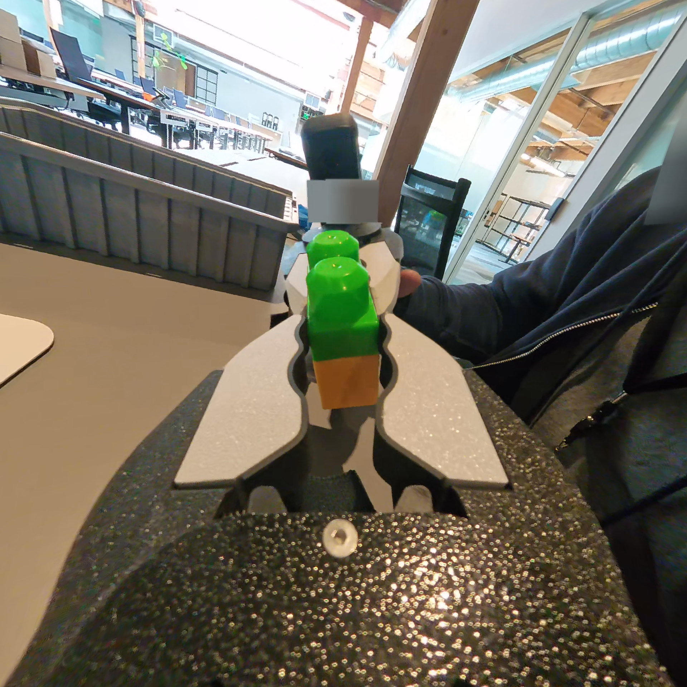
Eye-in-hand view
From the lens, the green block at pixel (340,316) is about 118 mm away.
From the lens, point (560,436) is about 286 mm away.
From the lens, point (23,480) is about 145 mm away.
